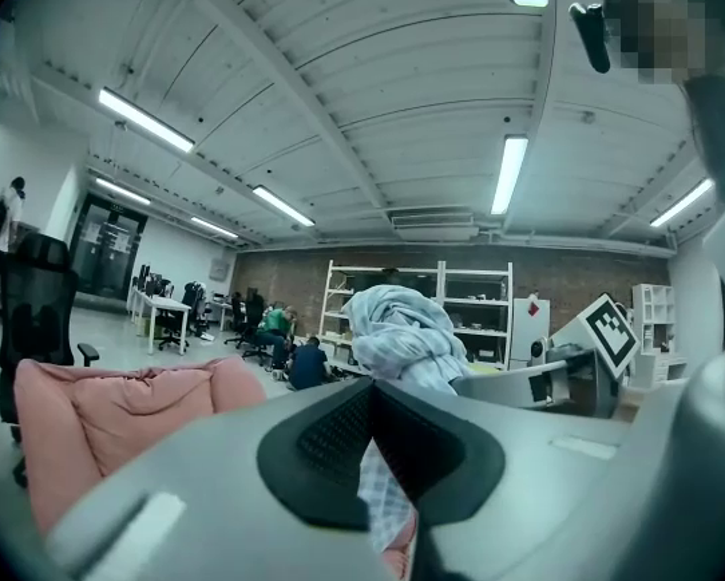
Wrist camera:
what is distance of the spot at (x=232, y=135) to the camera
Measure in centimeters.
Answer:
188.1cm, roughly.
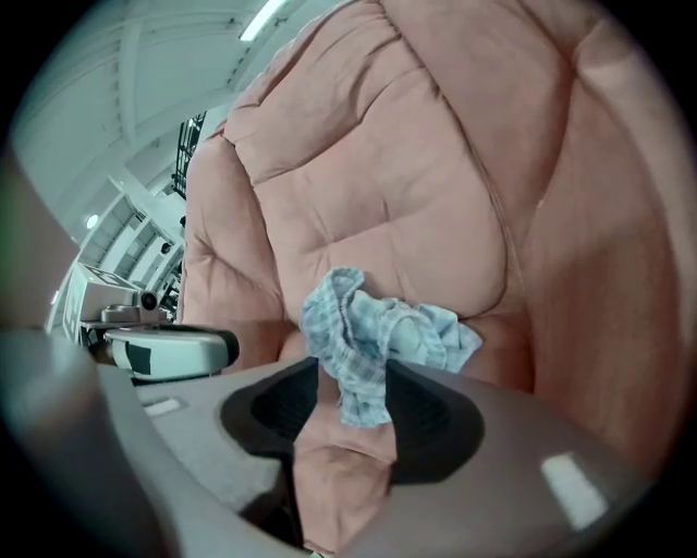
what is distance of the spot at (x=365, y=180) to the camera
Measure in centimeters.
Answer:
19.2cm, roughly.
